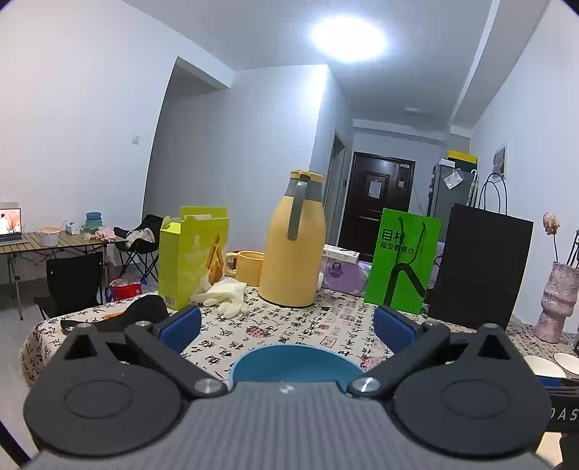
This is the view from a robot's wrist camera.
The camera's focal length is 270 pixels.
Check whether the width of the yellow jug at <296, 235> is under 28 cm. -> yes
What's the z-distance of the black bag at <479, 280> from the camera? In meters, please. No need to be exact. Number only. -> 0.62
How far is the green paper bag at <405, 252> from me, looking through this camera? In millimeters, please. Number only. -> 724
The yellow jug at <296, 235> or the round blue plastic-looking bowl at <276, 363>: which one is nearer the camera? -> round blue plastic-looking bowl
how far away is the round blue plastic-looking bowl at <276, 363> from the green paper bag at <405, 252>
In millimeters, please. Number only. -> 552
